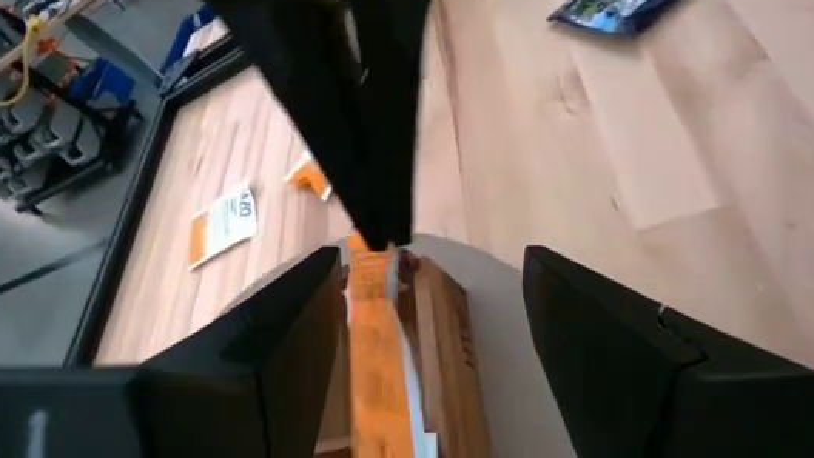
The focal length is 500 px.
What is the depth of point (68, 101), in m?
2.689
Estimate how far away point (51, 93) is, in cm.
260.9
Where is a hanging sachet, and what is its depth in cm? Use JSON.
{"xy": [372, 319], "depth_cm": 10.9}
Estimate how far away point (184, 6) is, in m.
3.258
